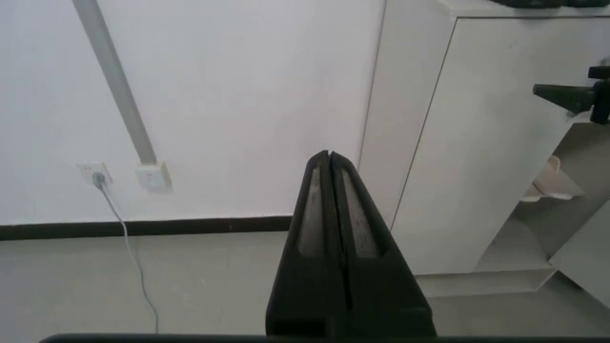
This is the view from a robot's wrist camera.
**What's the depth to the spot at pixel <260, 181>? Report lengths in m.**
0.690 m

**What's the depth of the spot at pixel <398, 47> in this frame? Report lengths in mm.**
423 mm

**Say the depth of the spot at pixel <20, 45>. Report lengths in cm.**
48.2 cm

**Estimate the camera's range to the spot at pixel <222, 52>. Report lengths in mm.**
509 mm

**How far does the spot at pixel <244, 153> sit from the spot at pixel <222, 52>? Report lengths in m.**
0.204 m

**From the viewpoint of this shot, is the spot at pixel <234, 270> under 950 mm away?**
yes

